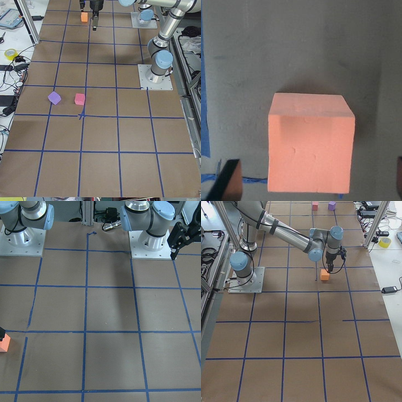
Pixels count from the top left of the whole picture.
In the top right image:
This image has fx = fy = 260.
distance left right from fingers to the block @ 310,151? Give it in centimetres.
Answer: Left 0.3cm
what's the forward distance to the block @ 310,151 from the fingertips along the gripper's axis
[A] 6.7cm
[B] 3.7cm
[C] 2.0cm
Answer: C
